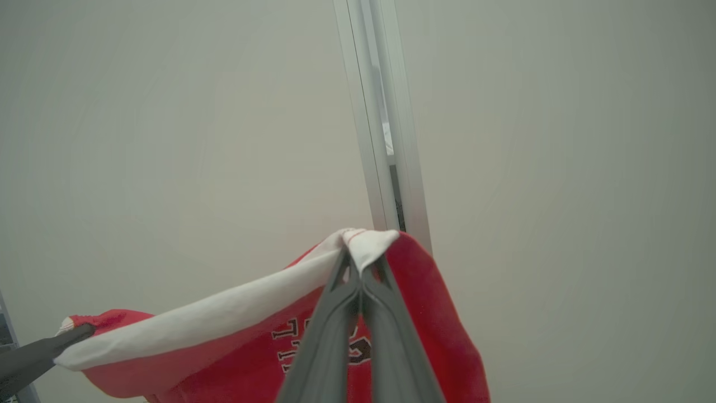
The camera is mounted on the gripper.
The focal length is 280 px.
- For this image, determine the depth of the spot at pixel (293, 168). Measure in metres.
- Roughly 0.433 m
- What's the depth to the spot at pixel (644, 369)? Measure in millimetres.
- Roughly 315 mm
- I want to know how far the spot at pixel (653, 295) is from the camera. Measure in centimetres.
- Roughly 31.1 cm
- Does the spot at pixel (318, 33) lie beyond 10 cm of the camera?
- Yes
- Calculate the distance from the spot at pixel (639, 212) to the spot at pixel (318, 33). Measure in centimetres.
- Roughly 46.0 cm
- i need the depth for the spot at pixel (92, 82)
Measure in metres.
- Roughly 0.448 m
